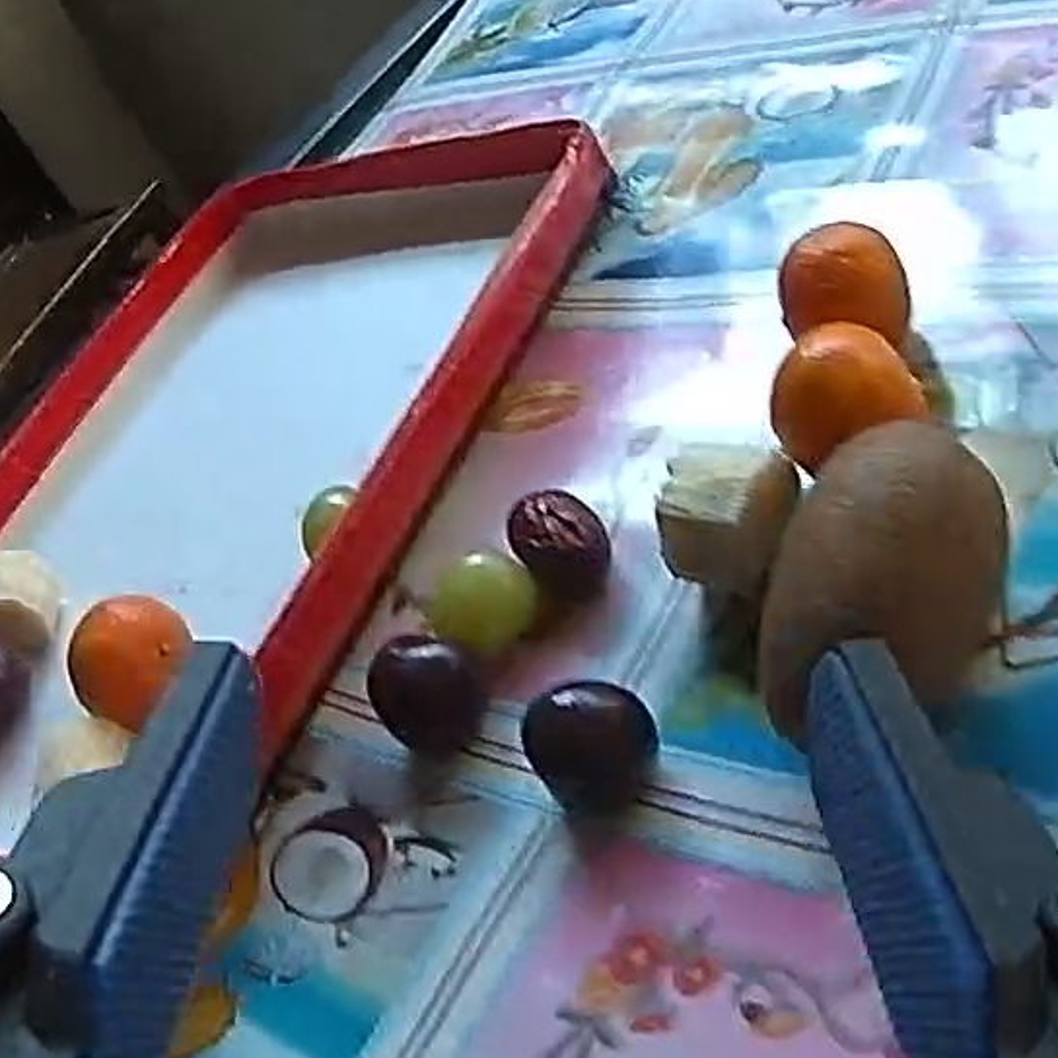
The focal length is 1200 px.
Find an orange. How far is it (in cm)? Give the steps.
Position in the image: (839, 382)
Edges: (770, 419), (902, 357)
Size in the image = √((902 - 770)² + (419 - 357)²) = 146 px
Actual size ≈ 3.1 cm
Distance = focal length · actual size / size in the image = 1200 · 3.1 / 146 = 25.5 cm
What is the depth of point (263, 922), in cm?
24.1
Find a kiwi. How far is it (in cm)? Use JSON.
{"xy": [893, 549], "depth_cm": 19.3}
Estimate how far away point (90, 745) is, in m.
0.272
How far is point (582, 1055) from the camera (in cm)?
18.7
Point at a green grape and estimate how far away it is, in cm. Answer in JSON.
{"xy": [483, 601], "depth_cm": 26.5}
